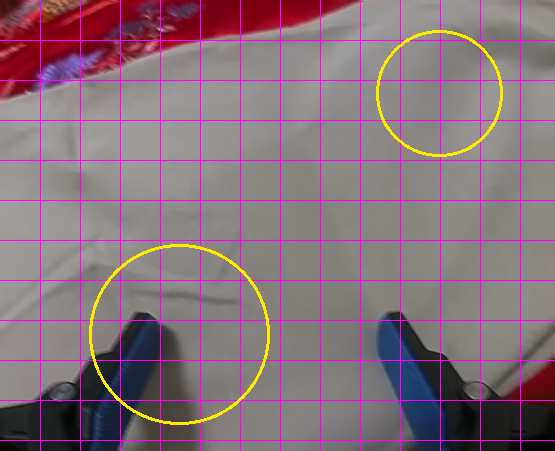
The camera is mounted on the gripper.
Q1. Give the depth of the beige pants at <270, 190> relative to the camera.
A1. Roughly 5.2 in.

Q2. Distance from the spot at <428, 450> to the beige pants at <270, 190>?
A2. The distance is about 4.0 in.

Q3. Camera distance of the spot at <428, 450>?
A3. That's 2.6 in.

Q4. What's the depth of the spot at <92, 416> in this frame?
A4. Around 2.5 in.

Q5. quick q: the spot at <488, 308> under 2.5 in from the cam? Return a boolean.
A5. False

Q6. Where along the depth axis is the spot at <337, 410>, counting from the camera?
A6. Maybe 3.7 in.

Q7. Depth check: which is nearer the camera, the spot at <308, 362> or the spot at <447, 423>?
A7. The spot at <447, 423> is closest.

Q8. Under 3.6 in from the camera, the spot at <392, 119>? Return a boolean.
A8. False

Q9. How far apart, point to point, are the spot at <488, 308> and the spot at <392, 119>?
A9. About 3.4 in.

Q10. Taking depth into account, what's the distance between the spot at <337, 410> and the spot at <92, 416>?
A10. 2.7 in or so.

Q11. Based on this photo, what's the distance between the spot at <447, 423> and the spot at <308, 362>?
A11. Around 1.9 in, point to point.

